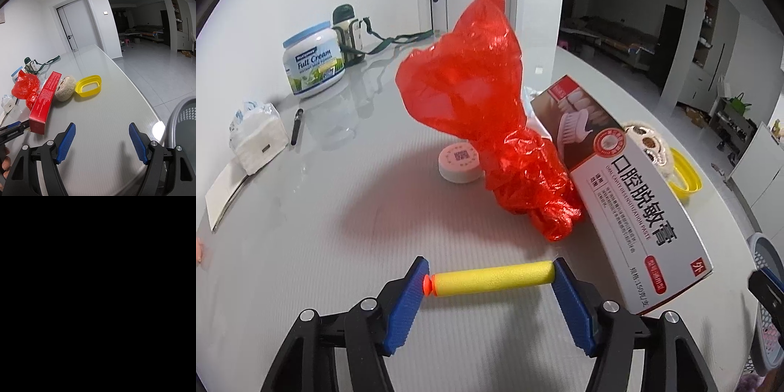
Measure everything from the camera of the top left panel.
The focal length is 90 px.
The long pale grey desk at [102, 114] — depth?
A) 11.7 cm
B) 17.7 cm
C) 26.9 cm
B
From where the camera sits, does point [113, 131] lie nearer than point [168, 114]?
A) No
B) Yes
B
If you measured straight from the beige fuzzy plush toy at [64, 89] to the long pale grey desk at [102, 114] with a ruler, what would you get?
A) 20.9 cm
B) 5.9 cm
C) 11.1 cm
C
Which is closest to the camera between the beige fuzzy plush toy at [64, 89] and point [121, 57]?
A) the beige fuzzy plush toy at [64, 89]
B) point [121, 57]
A
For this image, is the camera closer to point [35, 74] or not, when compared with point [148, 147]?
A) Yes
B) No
B
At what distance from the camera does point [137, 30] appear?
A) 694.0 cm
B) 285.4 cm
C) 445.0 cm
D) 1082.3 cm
C
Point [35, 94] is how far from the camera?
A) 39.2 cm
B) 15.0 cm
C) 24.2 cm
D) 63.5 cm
C
